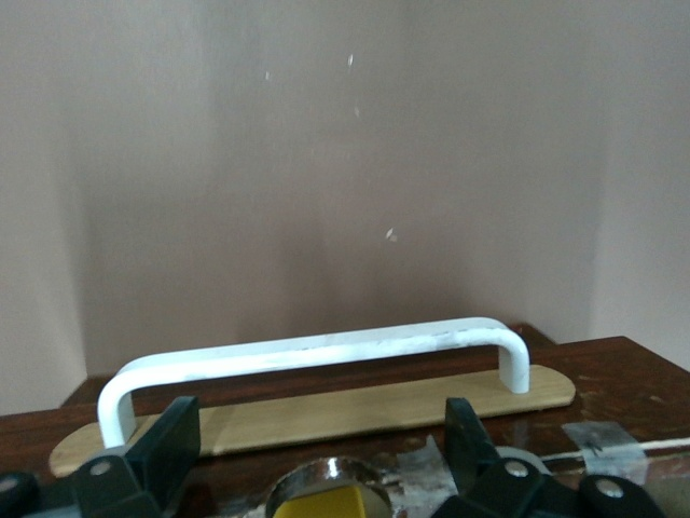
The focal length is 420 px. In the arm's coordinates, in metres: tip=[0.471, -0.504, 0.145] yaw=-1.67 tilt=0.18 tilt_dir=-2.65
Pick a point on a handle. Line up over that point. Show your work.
Handle: pixel (313, 351)
Where the gripper would land: (321, 418)
Offset right in the picture ≈ -0.002 m
Offset up in the picture ≈ 0.029 m
Picture right, in the arm's axes = (cos(yaw), sin(yaw)) = (cos(-1.67), sin(-1.67)) = (-0.099, -0.995)
Picture up, in the arm's axes = (-sin(yaw), cos(yaw)) = (0.995, -0.099)
Move = offset right · picture right + offset up · picture up = -0.002 · (-0.099, -0.995) + 0.029 · (0.995, -0.099) = (0.029, -0.001) m
New position = tip + move = (0.471, -0.504) + (0.029, -0.001) = (0.500, -0.505) m
Length of the move = √(0.029² + (-0.001)²) = 0.029 m
Already lined up (within 0.02 m)? 0.029 ≥ 0.02, so no
